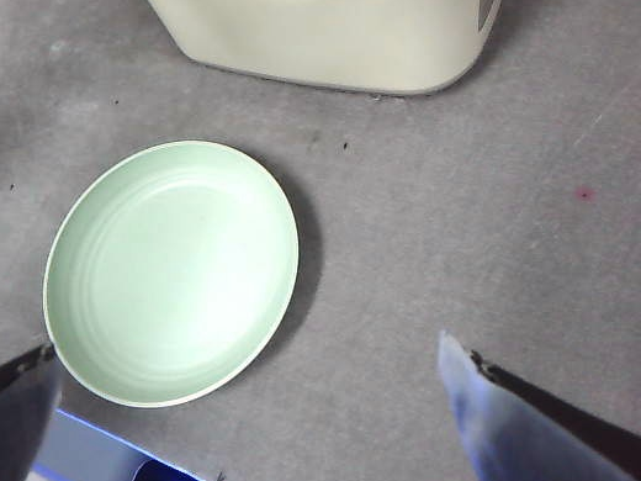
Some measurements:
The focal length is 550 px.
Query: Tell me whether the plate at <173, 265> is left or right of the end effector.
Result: Left.
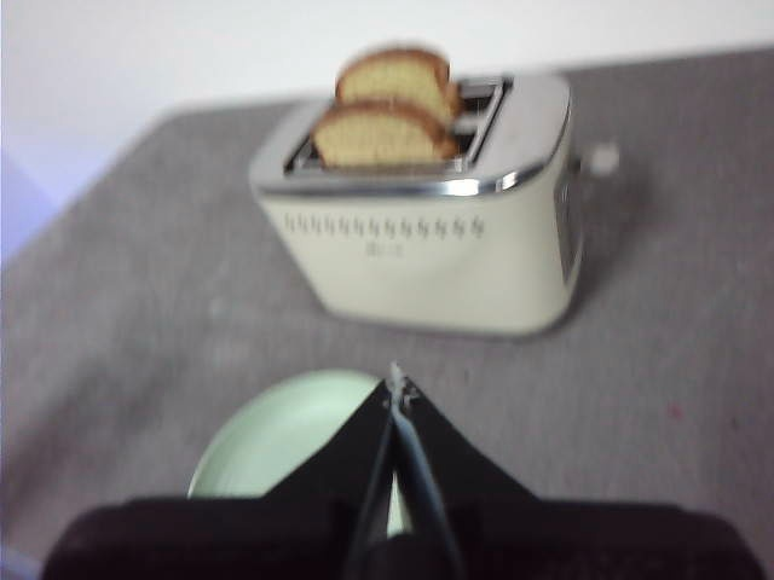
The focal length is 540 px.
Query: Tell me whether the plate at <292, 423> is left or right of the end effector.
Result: Left.
